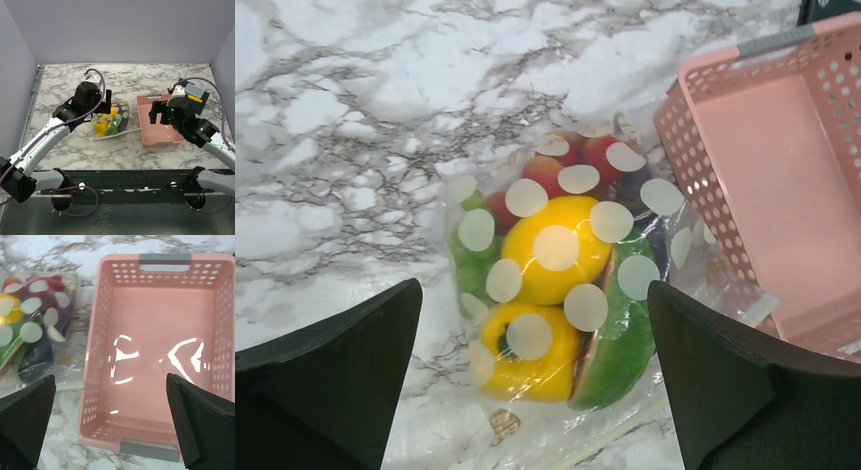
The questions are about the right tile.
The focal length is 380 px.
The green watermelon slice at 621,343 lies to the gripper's right.
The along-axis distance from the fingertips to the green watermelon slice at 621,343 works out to 1.0 in.
